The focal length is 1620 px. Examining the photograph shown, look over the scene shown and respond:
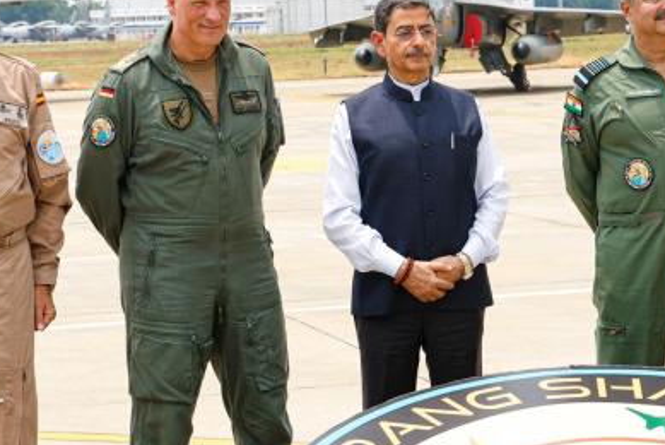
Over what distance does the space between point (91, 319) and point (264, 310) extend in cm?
636

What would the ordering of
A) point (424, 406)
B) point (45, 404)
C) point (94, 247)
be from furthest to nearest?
1. point (94, 247)
2. point (45, 404)
3. point (424, 406)

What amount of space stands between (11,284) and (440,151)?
149cm

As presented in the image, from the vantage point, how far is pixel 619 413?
16.5 feet

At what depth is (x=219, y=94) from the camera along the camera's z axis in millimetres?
5360

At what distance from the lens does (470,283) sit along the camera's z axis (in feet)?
18.4

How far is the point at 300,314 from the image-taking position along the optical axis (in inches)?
451

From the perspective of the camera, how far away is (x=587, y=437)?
4.90 metres

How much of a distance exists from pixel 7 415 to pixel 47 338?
571cm

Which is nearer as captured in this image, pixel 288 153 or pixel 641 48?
pixel 641 48

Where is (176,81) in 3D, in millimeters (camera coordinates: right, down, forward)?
(-499, -454, 5285)

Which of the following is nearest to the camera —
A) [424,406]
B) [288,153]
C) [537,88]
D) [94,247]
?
[424,406]

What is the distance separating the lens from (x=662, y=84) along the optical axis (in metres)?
5.56

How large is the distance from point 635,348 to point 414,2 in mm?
1408

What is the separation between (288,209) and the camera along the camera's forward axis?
59.3 feet

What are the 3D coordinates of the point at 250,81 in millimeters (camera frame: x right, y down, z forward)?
(-270, -467, 5414)

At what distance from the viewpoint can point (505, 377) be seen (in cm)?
517

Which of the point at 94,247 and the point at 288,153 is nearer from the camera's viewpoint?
the point at 94,247

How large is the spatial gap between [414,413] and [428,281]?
558 millimetres

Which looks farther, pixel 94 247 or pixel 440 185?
pixel 94 247

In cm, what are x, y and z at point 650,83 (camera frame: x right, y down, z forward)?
(110, -48, 556)

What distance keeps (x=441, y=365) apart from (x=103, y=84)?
1.51 meters

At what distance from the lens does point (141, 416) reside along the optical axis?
211 inches
